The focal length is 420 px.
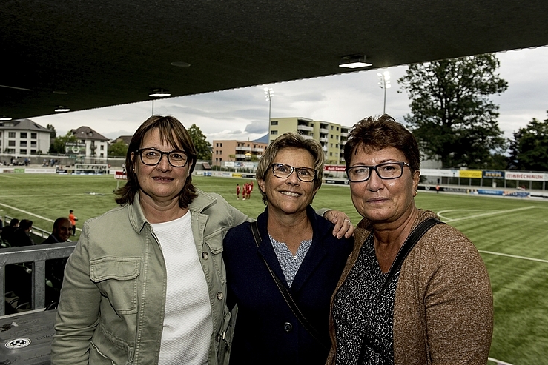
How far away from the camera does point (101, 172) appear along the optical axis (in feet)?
205

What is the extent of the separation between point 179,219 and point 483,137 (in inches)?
2202

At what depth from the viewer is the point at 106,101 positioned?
10.2 m

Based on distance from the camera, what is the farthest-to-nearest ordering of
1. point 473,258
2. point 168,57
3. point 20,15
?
1. point 168,57
2. point 20,15
3. point 473,258

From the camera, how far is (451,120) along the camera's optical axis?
172 feet

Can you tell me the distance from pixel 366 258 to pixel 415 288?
417 millimetres

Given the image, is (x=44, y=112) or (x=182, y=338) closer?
(x=182, y=338)

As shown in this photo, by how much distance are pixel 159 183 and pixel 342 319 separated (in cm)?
115

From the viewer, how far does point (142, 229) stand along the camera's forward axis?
7.05ft

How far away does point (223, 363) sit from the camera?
241 cm

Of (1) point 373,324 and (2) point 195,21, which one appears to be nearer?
(1) point 373,324

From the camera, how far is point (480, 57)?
165 ft

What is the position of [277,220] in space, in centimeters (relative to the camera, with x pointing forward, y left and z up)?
(251, -2, -23)

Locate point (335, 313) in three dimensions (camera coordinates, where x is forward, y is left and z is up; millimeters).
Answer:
(2100, -308, -657)

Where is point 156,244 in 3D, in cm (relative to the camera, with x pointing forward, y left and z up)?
(214, 60, -32)

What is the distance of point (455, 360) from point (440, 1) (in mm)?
2817

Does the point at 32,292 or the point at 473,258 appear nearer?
the point at 473,258

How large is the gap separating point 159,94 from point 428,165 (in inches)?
2116

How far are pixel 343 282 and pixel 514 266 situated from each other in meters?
13.5

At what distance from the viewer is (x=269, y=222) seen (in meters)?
2.54

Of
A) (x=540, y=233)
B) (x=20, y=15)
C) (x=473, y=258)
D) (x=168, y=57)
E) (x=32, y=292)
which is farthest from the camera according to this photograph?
(x=540, y=233)

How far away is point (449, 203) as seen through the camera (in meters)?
33.0

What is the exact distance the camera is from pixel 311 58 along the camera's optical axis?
5.39m
